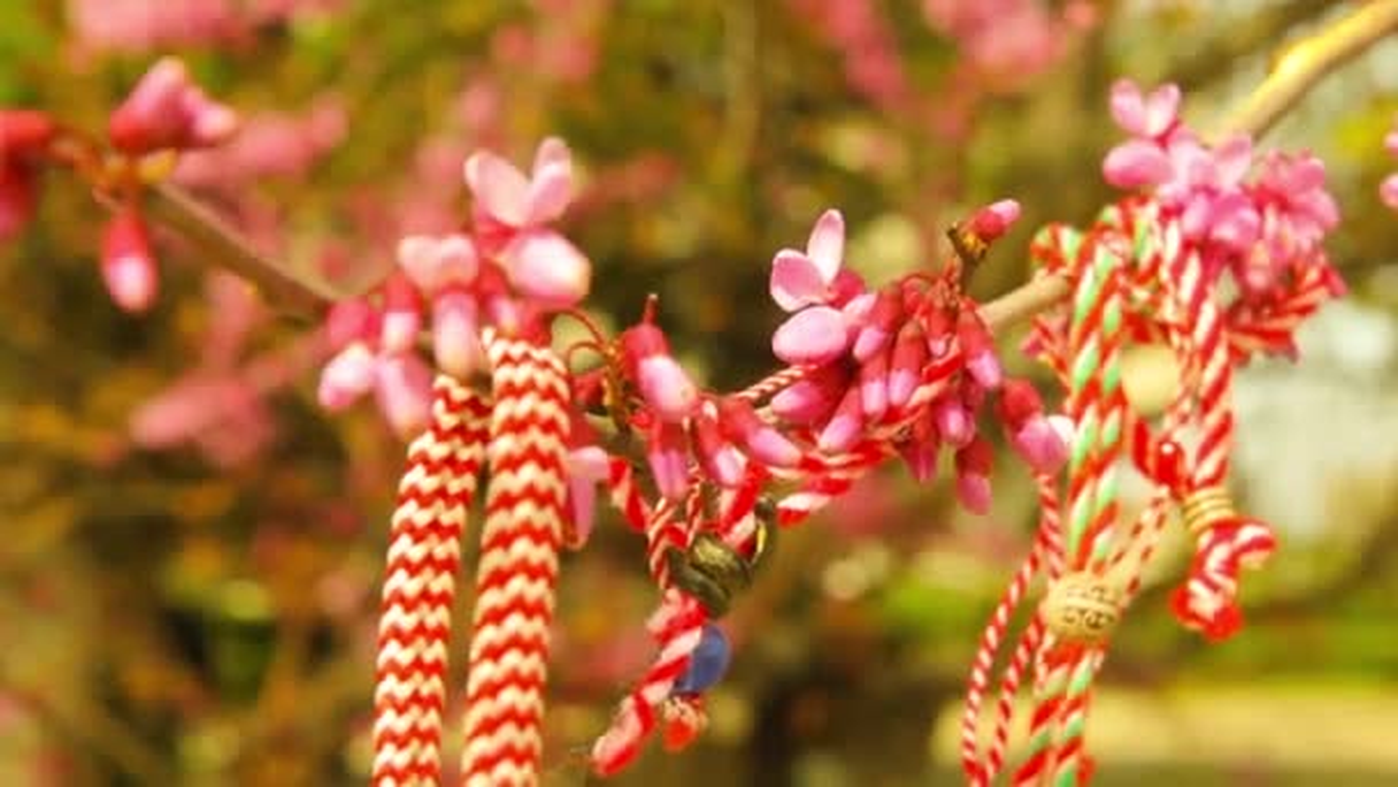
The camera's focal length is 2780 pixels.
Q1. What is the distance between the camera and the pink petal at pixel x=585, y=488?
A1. Approximately 34.1 centimetres.

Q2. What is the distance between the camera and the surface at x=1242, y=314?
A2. Approximately 41.8 centimetres.

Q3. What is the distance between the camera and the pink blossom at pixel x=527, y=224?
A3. Approximately 32.6 centimetres.

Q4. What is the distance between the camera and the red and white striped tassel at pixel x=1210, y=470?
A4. Approximately 37.4 centimetres.

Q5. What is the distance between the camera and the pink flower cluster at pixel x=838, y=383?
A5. Approximately 36.1 centimetres.

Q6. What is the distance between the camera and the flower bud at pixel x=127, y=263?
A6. Approximately 31.4 centimetres.

